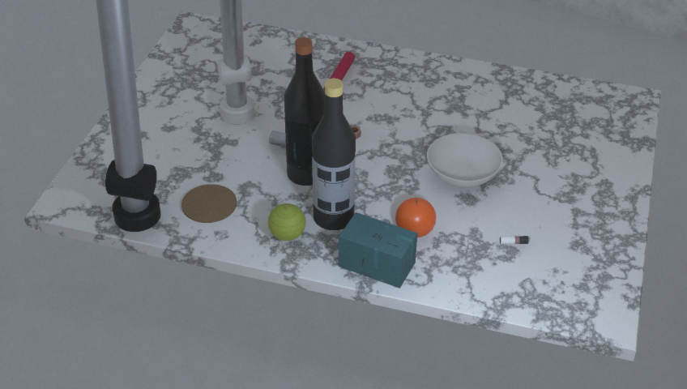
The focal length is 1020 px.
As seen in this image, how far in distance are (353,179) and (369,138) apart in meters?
0.27

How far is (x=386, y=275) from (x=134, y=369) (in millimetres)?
1280

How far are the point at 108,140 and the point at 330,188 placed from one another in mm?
526

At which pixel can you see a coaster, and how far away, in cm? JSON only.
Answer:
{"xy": [209, 203], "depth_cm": 191.0}

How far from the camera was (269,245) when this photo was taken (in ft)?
6.02

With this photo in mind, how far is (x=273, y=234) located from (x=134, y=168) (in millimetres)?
270

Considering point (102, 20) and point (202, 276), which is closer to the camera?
point (102, 20)

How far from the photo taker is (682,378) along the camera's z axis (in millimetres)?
2793

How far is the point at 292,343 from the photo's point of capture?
2.88 metres

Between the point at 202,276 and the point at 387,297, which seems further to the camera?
the point at 202,276

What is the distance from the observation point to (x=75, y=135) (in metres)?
3.56

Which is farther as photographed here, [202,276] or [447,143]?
[202,276]

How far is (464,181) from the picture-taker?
190.3 centimetres

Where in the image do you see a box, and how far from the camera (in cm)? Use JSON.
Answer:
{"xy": [377, 250], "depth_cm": 172.3}

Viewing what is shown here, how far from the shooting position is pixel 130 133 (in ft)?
5.72

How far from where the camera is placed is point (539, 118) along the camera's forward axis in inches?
83.32

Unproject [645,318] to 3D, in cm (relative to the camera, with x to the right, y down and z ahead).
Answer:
(87.2, 35.9, 295.2)

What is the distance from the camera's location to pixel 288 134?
189.5 cm

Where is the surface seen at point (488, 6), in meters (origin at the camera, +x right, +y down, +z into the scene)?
(0.596, -0.776, 4.208)
